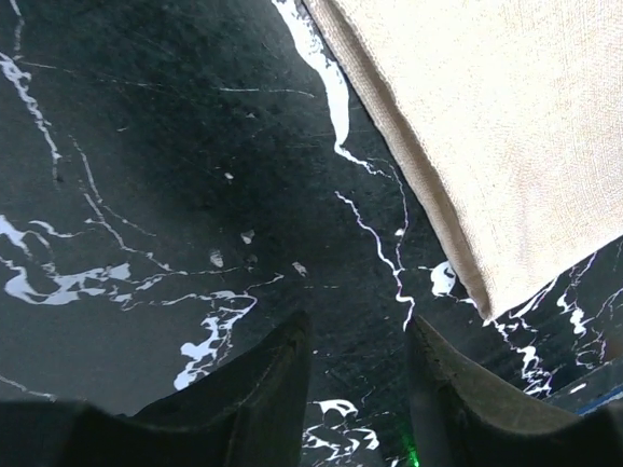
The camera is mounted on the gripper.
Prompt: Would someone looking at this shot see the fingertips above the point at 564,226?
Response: no

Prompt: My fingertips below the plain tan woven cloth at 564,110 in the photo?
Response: yes

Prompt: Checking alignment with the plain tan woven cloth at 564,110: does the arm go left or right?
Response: right

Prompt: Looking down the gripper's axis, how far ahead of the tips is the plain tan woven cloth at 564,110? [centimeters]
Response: 4.8 centimeters

